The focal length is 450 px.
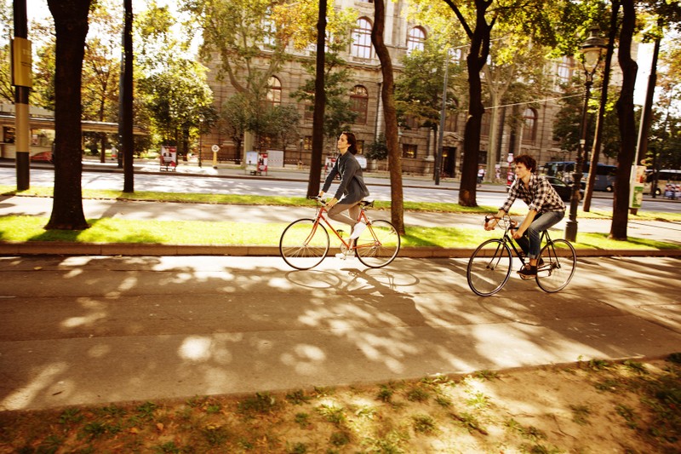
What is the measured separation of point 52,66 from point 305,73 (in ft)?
74.1

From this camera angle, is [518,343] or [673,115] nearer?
[518,343]

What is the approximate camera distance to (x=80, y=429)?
8.73ft

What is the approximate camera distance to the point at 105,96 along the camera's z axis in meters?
34.5

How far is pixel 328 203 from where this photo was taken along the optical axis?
7.02 m

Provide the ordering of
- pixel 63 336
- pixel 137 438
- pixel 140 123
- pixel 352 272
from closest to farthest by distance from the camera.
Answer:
pixel 137 438 → pixel 63 336 → pixel 352 272 → pixel 140 123

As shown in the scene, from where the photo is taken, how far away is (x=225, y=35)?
28766mm

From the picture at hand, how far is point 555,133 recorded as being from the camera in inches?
2042

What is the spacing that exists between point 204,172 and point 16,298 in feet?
80.3

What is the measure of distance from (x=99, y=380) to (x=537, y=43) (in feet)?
58.5

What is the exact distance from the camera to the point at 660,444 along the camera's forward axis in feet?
9.91

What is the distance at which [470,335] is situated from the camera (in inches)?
187

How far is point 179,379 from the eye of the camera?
3352mm

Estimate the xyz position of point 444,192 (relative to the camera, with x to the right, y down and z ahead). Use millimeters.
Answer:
(6154, -2010, 26516)

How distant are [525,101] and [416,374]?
44.6 metres

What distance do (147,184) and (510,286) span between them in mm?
15876

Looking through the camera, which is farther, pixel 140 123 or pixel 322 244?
pixel 140 123

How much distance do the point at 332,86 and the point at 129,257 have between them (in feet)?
111

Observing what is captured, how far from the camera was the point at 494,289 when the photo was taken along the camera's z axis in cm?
639

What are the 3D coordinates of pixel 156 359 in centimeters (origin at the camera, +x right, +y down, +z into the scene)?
(-151, 109, 367)

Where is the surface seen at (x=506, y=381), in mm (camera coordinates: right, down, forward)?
(1380, 1277, 3725)

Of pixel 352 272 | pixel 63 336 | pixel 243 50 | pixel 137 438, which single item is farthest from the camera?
pixel 243 50

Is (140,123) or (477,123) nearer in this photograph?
(477,123)
